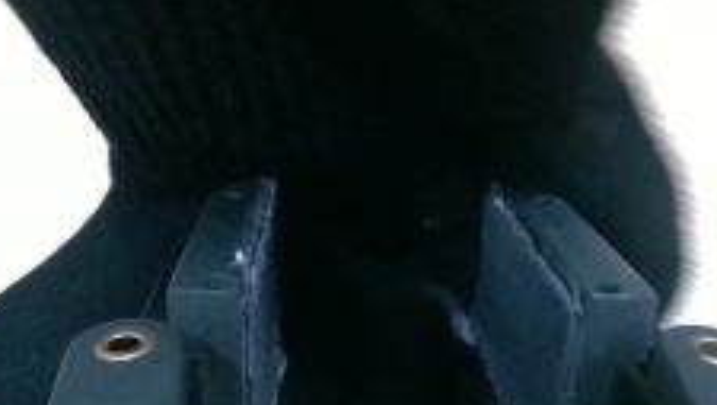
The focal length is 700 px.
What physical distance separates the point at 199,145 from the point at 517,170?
46mm

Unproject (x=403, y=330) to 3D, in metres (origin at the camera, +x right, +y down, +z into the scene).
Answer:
(0.006, 0.019, 0.101)

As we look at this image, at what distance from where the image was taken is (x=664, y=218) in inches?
3.99

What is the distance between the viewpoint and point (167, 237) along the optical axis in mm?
98

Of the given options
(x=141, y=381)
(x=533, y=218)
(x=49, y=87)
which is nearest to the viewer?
(x=141, y=381)

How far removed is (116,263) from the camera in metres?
0.10

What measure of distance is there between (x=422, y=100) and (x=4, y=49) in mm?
97

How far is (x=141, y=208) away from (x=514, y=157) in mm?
55

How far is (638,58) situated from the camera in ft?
0.47

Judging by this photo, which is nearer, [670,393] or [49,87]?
[670,393]

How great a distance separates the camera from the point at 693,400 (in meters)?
0.06

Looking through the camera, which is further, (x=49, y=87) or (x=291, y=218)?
(x=49, y=87)

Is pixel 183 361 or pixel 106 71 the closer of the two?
pixel 183 361

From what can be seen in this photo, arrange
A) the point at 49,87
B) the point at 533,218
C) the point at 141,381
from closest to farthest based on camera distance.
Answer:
the point at 141,381 → the point at 533,218 → the point at 49,87

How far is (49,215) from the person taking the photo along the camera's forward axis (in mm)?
122

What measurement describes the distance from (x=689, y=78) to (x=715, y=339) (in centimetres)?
8.4

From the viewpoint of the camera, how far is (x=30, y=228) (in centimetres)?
12.1

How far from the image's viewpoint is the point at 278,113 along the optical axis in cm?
9.5

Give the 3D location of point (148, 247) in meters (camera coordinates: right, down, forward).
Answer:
(-0.030, 0.006, 0.098)

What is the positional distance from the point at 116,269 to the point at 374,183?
0.128 ft

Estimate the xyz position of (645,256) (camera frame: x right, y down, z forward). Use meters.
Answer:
(0.040, 0.008, 0.100)

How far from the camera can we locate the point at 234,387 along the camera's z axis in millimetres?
75

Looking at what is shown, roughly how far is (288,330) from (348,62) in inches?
1.52
